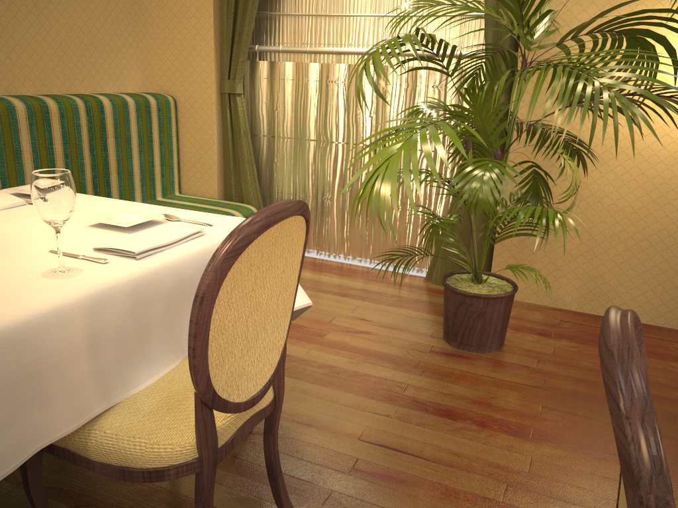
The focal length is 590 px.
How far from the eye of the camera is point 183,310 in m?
1.50

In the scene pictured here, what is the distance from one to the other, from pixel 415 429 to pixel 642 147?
6.11 feet

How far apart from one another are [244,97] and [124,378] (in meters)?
2.95

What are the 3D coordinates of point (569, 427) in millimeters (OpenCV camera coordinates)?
(841, 635, 2146)

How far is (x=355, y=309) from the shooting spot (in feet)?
10.3

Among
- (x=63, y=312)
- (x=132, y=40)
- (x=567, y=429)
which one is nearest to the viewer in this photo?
(x=63, y=312)

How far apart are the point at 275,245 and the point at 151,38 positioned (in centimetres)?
318

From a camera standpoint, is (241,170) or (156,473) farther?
(241,170)

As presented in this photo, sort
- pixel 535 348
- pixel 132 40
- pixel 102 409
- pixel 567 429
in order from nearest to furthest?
pixel 102 409, pixel 567 429, pixel 535 348, pixel 132 40

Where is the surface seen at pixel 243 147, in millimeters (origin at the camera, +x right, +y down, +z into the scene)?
(-623, -702, 3852)

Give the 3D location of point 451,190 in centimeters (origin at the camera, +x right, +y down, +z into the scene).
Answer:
(46, -26, 242)

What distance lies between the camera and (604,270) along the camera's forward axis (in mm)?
3118

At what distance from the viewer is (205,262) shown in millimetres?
1559

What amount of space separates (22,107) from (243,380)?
2324 millimetres

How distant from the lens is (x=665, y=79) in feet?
9.14

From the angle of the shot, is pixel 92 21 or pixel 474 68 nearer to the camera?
pixel 474 68

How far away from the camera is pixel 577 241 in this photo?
3136 millimetres

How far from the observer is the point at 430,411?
2.21 m

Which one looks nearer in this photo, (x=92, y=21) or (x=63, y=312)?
(x=63, y=312)

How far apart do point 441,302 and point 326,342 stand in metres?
0.84

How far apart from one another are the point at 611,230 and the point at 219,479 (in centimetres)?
233

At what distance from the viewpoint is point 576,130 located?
118 inches

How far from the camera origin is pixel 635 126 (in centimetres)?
289
